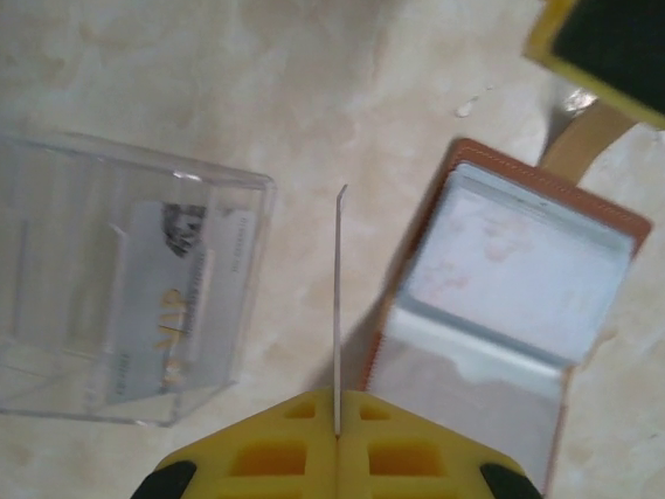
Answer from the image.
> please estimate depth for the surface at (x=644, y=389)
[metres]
Close to 0.240 m.
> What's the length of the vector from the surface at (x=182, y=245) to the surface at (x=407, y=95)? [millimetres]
I'd say 119 mm.
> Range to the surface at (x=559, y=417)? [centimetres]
Around 22.2 cm.
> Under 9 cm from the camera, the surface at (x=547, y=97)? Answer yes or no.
No
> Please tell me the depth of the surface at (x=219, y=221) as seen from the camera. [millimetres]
That's 197 mm.
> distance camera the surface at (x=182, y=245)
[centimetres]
About 18.7 cm.
